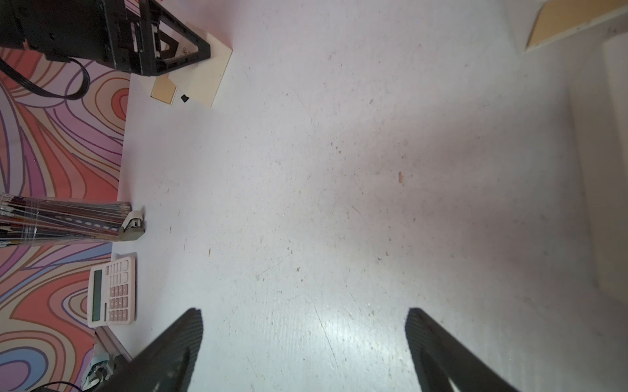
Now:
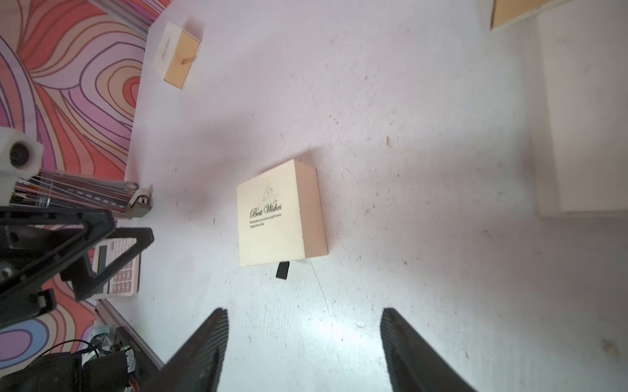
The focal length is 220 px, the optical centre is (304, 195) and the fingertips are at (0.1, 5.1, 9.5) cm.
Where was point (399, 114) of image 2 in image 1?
[413, 146]
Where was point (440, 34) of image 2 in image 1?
[459, 51]
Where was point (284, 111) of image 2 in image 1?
[279, 135]
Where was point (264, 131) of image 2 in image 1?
[259, 156]
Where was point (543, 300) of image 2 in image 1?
out of view
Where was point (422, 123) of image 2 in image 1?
[441, 160]
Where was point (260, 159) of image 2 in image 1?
[256, 188]
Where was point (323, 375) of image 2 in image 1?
out of view
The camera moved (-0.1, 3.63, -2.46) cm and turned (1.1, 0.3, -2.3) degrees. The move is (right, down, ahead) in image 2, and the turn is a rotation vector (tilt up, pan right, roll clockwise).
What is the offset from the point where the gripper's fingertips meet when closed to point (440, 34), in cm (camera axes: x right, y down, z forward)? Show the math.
Same point in image 1: (459, 51)
Lens distortion: small, but non-square pixels can throw off triangulation
Estimated depth ≈ 17.2 cm
Right of the camera ≈ 10.7 cm
Down from the camera ≈ -11.8 cm
Offset = (right, down, depth) - fingertips = (10.7, -11.8, 17.2) - (0.1, 5.1, 9.5) = (10.6, -16.9, 7.7) cm
Between the fingers? no
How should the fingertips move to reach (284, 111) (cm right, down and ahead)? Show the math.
Same point in image 1: (279, 135)
Lens distortion: small, but non-square pixels can throw off triangulation
Estimated depth ≈ 26.1 cm
Right of the camera ≈ -2.4 cm
Down from the camera ≈ -9.3 cm
Offset = (right, down, depth) - fingertips = (-2.4, -9.3, 26.1) - (0.1, 5.1, 9.5) = (-2.5, -14.4, 16.6) cm
Between the fingers? no
